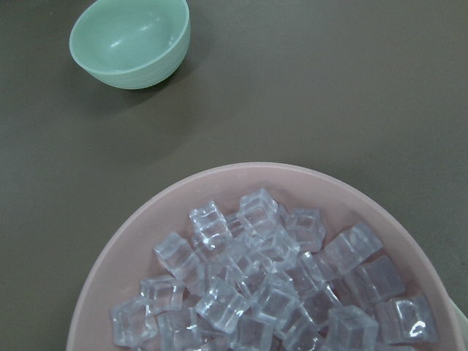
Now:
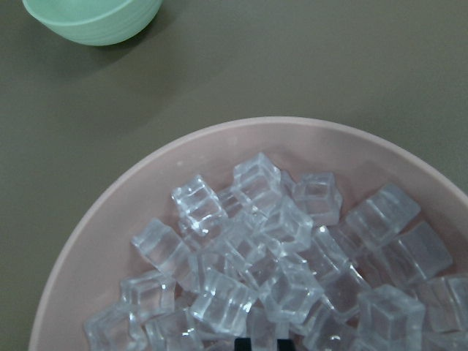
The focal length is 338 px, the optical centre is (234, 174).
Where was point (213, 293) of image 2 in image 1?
[215, 297]
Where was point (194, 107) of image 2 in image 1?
[210, 144]
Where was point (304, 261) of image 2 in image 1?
[291, 279]
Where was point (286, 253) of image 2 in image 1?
[276, 270]
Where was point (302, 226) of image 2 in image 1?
[291, 250]
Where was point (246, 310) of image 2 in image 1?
[239, 315]
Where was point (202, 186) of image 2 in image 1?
[215, 210]
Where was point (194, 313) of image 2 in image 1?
[198, 310]
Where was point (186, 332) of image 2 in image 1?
[189, 327]
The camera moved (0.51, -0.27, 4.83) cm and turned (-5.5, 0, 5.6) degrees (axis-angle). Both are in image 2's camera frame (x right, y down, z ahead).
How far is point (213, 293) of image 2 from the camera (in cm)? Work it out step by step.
Same point in image 1: (215, 297)
Lens distortion: small
With the camera's turn undone = (215, 297) rotated by (5.5, 0, -5.6) degrees = (226, 263)
Shift in y = 263 - 293 = -30 px
Pixels from centre = 263 - 174 = 89 px
Depth = (focal length * move down - pixels from centre * move ahead) / shift = (338 * (-0.27) - 89 * 4.83) / (-30) = (-91.26 - 429.87) / (-30) = -521.13 / (-30) = 17.4 cm
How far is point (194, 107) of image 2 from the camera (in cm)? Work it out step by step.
Same point in image 1: (210, 144)
Lens distortion: small
With the camera's turn undone = (210, 144) rotated by (5.5, 0, -5.6) degrees = (205, 114)
Shift in x = 205 - 194 = 11 px
Pixels from centre = 205 - 234 = -29 px
Depth = (focal length * move right - pixels from centre * move ahead) / shift = (338 * 0.51 - (-29) * 4.83) / 11 = (172.38 - (-140.07)) / 11 = 312.45 / 11 = 28.4 cm
